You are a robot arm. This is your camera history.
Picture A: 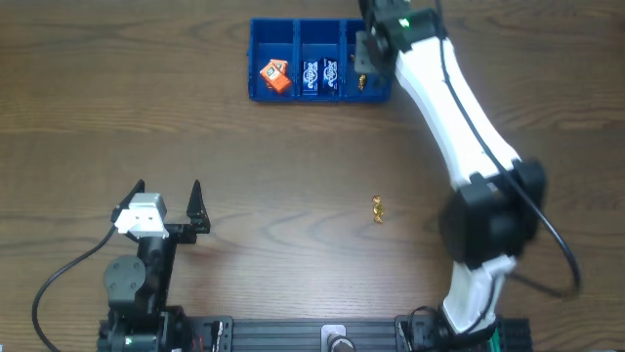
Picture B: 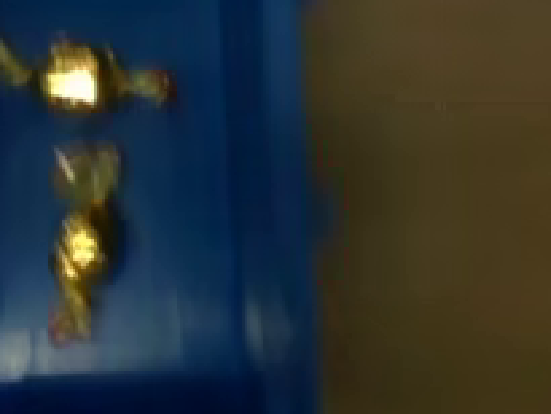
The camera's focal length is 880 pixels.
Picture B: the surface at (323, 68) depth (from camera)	27.2 cm
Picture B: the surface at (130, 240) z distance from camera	25.7 cm
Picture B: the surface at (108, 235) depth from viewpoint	25.5 cm
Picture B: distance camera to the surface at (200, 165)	26.2 cm
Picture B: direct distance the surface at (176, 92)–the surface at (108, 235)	4.7 cm
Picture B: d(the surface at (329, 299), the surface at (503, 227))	5.8 cm
